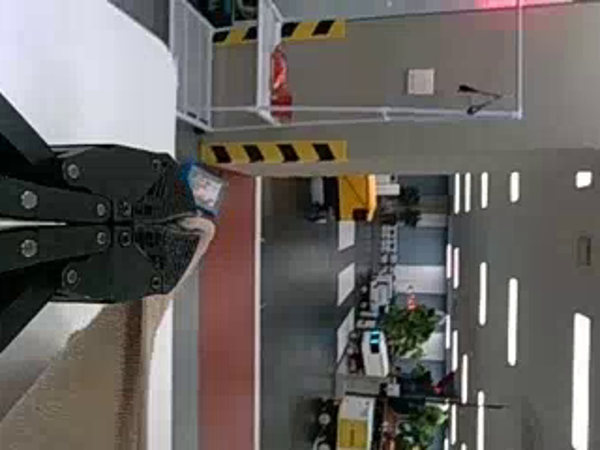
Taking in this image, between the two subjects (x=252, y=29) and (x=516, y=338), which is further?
(x=516, y=338)

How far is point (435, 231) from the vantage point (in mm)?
13981

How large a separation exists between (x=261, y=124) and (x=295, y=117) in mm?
183

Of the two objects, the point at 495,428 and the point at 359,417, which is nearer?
the point at 359,417

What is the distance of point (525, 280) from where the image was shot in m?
5.26

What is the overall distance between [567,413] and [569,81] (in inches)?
140.66

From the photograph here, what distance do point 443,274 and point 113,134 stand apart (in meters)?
14.59

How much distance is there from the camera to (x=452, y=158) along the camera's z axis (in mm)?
2023

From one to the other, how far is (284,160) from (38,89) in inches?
71.08

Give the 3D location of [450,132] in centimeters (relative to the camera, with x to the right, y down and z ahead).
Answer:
(72.3, -44.4, 188.5)

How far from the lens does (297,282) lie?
169.89 inches

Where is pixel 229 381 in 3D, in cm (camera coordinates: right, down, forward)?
(-46.7, 105.9, 278.7)

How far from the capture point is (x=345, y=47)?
2026 millimetres

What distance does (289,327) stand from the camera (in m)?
4.09

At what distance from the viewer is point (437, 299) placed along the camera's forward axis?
13935mm

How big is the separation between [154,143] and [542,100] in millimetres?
1871

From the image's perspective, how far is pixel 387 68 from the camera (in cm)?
197.2

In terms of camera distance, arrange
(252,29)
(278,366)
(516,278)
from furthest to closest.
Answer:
1. (516,278)
2. (278,366)
3. (252,29)

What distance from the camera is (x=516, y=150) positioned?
5.992 feet

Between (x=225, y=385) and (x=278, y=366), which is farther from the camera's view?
(x=278, y=366)

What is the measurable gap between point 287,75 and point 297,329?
292.1cm

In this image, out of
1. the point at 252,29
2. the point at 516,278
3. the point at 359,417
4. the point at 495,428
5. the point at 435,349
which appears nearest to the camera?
the point at 252,29

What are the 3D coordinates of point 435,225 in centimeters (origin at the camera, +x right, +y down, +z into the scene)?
(480.5, 3.4, 1397.2)
